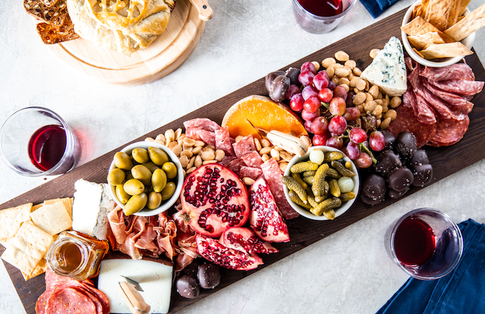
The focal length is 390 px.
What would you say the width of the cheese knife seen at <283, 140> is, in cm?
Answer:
1.9 cm.
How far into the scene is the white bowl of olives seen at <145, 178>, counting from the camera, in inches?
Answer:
19.4 in.
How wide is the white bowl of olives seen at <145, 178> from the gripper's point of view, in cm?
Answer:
9.7 cm.
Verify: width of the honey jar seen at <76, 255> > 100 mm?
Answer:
No.
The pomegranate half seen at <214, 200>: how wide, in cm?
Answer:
9.1 cm.
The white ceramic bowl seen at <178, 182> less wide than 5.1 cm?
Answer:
No.
